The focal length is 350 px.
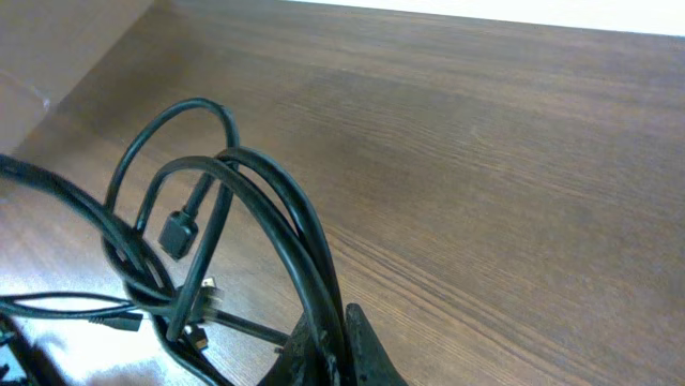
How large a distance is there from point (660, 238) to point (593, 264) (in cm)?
6.5

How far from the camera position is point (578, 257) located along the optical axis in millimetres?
339

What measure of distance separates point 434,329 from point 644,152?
11.55 inches

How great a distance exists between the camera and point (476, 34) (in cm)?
51.7

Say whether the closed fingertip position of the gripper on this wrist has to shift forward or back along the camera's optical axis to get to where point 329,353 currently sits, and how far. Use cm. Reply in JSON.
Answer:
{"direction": "back", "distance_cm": 1.8}

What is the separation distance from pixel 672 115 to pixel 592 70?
3.93 inches

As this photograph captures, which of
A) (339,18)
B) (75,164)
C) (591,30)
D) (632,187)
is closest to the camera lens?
(632,187)

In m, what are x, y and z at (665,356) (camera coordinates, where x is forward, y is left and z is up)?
(0.287, -0.271, -0.136)

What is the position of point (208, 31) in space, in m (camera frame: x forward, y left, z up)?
(0.761, 0.289, 0.354)

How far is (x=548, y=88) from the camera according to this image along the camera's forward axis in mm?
439

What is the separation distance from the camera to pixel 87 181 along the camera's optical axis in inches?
25.26

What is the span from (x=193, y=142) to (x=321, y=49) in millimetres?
276

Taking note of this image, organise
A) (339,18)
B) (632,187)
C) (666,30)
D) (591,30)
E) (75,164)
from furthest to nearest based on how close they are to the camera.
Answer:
(75,164) → (339,18) → (591,30) → (666,30) → (632,187)

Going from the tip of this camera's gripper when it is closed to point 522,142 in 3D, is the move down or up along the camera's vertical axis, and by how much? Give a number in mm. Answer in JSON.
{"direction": "up", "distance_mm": 95}

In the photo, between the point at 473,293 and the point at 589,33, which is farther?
the point at 589,33

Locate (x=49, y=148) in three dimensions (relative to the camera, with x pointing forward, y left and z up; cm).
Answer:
(73.7, 62.1, 9.4)

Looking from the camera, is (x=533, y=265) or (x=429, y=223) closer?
(x=533, y=265)

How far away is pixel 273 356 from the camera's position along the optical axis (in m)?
0.386

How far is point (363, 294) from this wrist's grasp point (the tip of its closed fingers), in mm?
304

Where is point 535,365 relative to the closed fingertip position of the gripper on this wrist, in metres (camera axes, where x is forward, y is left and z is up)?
(0.215, -0.177, -0.121)

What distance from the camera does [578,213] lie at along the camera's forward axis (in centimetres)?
35.8

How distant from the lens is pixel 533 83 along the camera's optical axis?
0.449m

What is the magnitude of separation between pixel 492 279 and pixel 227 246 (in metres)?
0.334

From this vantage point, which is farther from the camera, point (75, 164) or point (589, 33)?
point (75, 164)

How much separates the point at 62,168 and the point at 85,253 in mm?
241

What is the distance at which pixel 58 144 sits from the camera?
0.736 metres

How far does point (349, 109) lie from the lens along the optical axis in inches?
20.66
